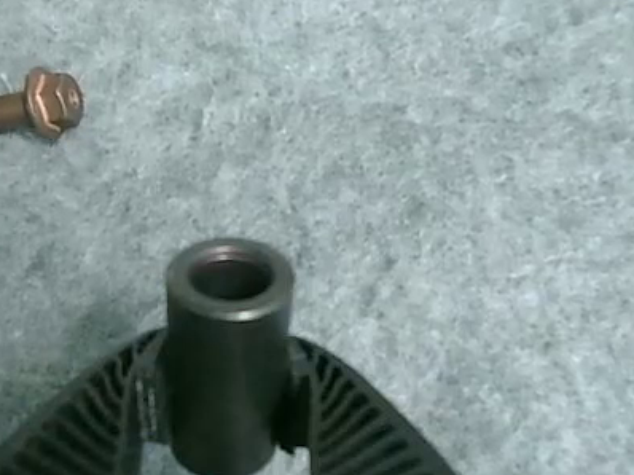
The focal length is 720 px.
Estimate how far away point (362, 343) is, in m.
0.17
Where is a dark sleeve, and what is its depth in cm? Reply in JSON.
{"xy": [226, 383], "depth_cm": 10.9}
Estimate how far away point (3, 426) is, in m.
0.17
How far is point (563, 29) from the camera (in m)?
0.20
